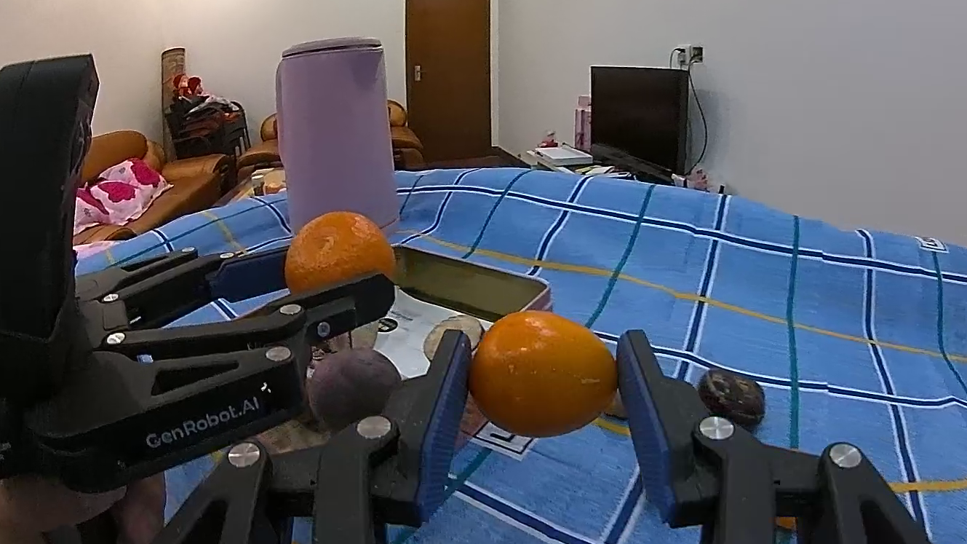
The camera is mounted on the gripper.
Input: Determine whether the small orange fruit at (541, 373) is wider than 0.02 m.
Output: yes
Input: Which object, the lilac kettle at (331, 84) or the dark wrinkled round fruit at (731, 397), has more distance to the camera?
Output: the lilac kettle
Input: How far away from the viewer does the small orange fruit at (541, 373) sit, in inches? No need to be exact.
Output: 4 in
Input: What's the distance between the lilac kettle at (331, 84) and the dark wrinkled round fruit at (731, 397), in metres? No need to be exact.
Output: 0.44 m
